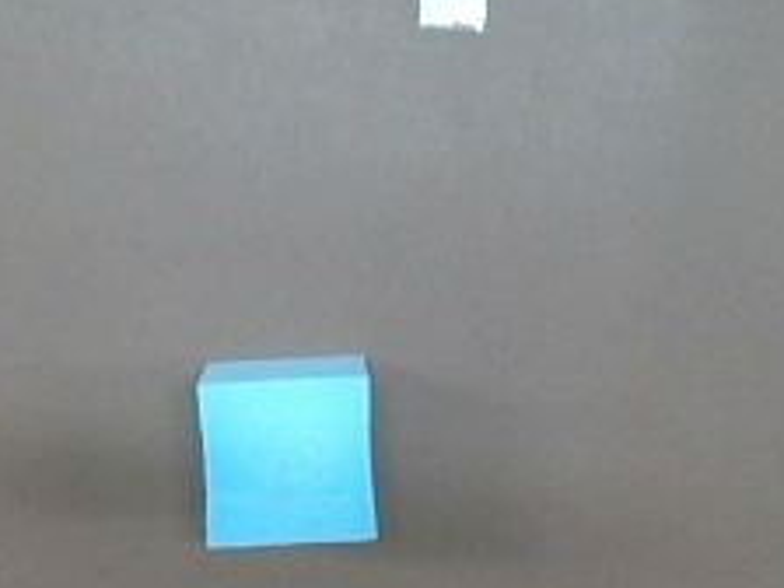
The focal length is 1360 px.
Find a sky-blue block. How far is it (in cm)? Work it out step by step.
Location: (281, 418)
Endpoints: (282, 363), (292, 544)
Size in pixels = √((292 − 282)² + (544 − 363)²) = 181 px
Physical size ≈ 6.6 cm
Depth = focal length × physical size ÷ size in pixels = 1360 × 6.6 ÷ 181 = 49.6 cm
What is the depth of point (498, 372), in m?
0.528
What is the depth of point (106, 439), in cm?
54.0
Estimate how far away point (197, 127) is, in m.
0.510
